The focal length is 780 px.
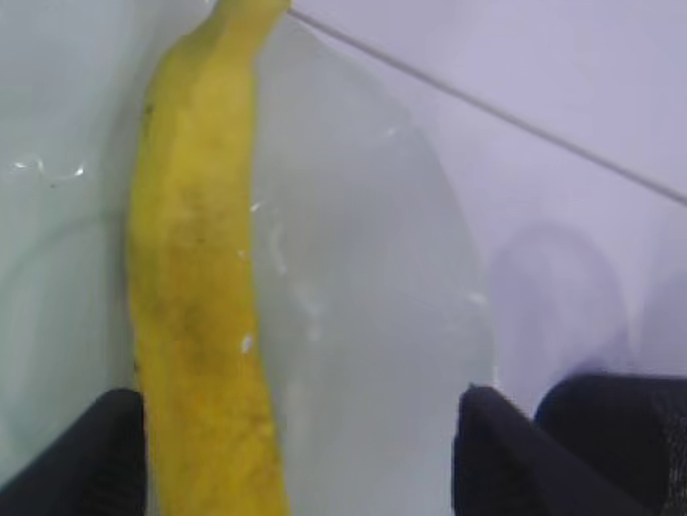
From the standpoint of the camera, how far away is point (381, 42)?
0.33 meters

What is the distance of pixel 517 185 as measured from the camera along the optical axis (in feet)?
1.19

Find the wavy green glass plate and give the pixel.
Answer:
[389,266]

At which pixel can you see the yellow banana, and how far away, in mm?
(200, 346), 242 mm

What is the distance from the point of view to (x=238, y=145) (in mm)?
246

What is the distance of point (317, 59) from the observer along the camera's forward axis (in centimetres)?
26.9

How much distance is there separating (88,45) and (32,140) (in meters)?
0.04

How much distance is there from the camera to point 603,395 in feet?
1.08

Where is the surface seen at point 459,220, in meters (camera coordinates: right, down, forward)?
(0.043, -0.014, 0.296)

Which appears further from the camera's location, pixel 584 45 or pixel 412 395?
pixel 584 45

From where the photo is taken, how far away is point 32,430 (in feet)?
0.80

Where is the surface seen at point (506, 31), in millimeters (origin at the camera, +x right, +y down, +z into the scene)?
(75, -106, 370)

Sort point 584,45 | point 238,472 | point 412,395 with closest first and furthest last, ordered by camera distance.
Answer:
1. point 238,472
2. point 412,395
3. point 584,45

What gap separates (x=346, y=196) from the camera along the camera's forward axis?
28.9cm

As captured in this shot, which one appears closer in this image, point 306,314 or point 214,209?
point 214,209

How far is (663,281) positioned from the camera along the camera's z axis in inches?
16.01

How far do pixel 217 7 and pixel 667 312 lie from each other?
285 mm

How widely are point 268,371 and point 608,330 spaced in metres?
0.18

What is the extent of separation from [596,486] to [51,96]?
20.8 cm
